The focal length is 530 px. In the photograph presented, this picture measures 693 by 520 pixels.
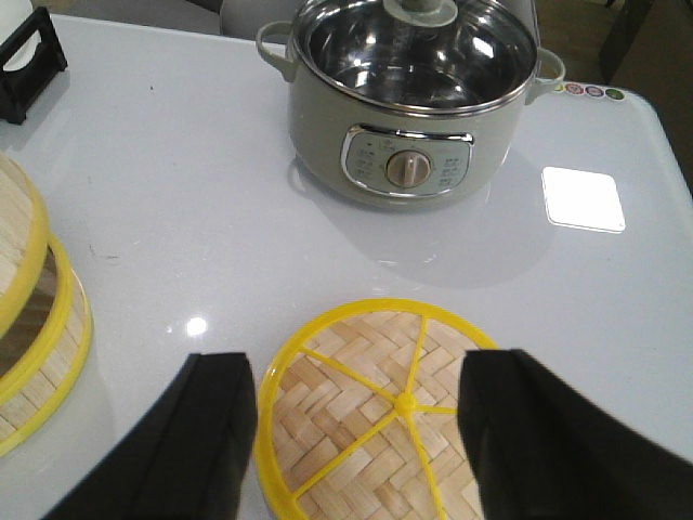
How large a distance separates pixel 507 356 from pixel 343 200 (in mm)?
477

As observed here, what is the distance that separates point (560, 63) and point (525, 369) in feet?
1.727

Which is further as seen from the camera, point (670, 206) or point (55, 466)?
point (670, 206)

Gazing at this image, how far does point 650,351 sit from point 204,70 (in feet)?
1.979

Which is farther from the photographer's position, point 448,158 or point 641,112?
point 641,112

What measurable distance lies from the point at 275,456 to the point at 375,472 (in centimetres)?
7.2

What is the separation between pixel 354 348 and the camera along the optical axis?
437mm

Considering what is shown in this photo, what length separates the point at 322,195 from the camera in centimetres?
58.1

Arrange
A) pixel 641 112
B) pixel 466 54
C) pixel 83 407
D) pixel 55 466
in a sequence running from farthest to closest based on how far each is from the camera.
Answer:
pixel 641 112, pixel 466 54, pixel 83 407, pixel 55 466

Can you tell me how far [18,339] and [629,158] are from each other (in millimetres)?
669

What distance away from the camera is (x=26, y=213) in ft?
1.166

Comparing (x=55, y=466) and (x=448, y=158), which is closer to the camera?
(x=55, y=466)

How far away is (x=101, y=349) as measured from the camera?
44.8 centimetres

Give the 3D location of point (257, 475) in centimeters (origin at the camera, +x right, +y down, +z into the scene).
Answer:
(-6.4, 16.9, 39.8)

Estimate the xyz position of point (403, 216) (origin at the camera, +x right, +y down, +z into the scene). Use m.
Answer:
(0.065, -0.034, 0.572)

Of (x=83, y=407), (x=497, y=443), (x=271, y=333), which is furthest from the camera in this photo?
(x=271, y=333)

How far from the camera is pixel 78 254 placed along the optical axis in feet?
1.657

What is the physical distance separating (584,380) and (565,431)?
1.424 feet

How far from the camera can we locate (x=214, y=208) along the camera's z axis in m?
0.556

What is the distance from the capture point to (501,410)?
93 millimetres

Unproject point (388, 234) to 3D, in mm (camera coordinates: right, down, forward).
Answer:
(47, -13, 554)

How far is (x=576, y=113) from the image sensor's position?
0.713 m

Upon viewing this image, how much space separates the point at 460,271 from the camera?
532mm
